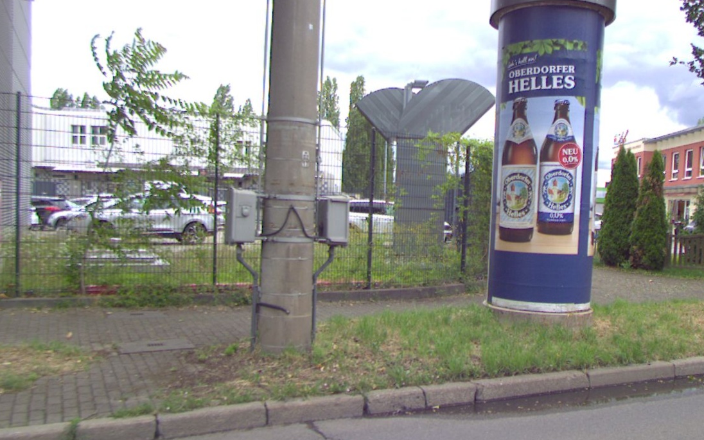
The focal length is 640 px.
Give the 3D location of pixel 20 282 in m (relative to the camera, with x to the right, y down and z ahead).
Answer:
(-4.58, 0.84, 9.16)

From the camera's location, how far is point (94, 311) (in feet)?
27.8

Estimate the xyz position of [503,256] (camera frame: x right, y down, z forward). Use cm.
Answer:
(194, 45, 805)

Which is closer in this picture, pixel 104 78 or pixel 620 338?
pixel 620 338

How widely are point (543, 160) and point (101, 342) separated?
5393 millimetres

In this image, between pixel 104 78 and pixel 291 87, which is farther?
pixel 104 78

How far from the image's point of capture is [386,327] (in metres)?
6.94

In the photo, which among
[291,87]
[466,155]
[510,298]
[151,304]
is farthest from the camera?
[466,155]

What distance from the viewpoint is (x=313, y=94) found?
6313 millimetres

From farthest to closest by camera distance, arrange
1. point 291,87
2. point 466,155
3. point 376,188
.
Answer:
point 466,155, point 376,188, point 291,87

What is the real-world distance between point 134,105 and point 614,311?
7240 mm

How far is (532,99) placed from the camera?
25.4ft

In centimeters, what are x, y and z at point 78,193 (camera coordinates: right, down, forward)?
(-361, -33, 872)

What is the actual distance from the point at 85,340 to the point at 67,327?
651 mm

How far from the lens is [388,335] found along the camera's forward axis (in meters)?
6.80

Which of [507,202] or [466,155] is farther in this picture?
[466,155]

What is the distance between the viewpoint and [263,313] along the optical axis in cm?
632

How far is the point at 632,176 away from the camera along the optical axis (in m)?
18.1

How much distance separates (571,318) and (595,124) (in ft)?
7.67

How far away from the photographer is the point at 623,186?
1804 cm

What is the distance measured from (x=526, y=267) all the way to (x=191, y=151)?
4907 millimetres

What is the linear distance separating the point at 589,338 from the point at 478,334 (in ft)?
3.95

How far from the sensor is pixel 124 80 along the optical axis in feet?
29.7
